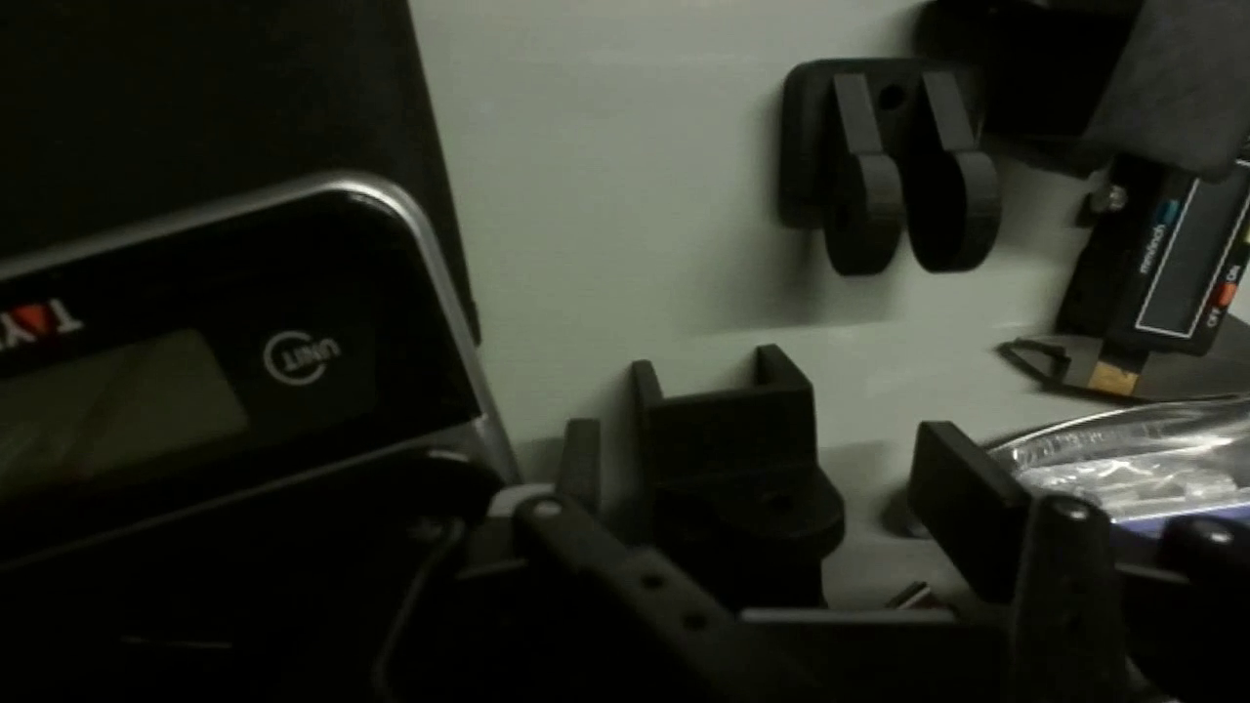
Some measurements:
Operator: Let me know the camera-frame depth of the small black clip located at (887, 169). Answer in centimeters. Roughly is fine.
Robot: 13 centimeters
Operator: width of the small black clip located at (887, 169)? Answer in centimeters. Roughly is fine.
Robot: 4 centimeters
